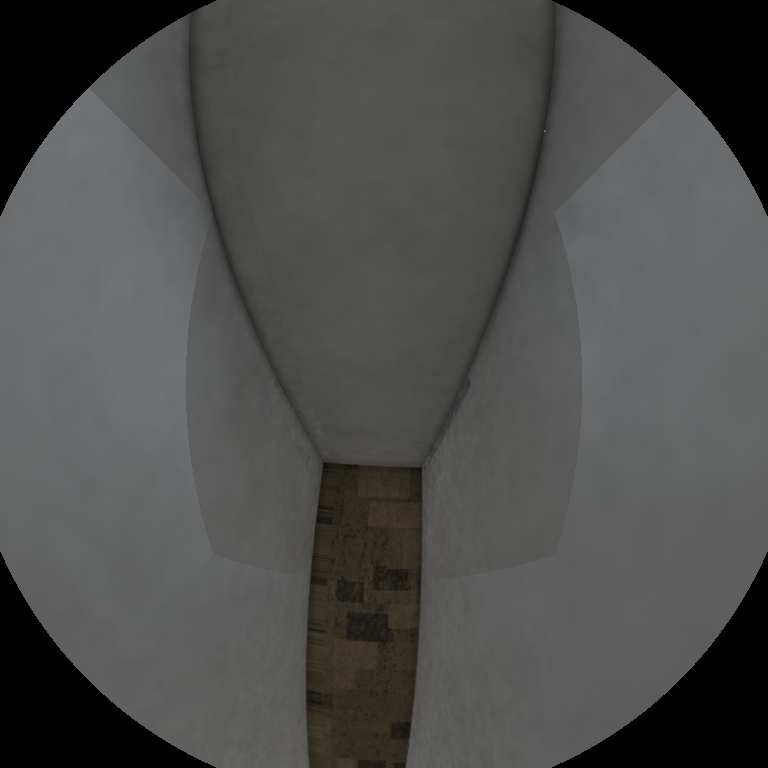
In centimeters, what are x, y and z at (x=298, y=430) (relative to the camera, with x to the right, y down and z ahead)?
(-40.0, 21.7, 112.0)

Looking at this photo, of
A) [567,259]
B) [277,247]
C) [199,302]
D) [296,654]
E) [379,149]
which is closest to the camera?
[567,259]

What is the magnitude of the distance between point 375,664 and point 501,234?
2.021m

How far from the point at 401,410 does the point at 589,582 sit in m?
0.875

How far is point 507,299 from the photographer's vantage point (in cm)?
50.4

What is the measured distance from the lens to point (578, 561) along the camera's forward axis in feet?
0.669

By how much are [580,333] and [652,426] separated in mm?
169

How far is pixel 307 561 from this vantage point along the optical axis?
1.146 meters

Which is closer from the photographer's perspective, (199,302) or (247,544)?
(199,302)

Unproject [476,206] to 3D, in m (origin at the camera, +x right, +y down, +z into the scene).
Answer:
(0.180, -0.345, 0.383)

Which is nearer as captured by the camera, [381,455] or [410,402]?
[410,402]

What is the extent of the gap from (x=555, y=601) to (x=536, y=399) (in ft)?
1.134

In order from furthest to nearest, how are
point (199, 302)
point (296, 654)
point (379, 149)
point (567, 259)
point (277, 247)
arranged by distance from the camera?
1. point (296, 654)
2. point (277, 247)
3. point (199, 302)
4. point (379, 149)
5. point (567, 259)

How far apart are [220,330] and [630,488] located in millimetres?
775

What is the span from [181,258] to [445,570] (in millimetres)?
1235

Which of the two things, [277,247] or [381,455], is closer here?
[277,247]

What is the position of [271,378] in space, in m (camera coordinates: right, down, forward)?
(-0.391, -0.019, 0.818)

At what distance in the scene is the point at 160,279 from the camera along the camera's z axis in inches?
11.36

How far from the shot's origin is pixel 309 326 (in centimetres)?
66.6

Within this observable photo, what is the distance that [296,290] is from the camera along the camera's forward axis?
568 mm

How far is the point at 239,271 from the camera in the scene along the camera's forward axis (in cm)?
51.2

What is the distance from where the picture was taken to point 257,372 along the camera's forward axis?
713 millimetres

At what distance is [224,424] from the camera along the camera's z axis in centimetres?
53.9
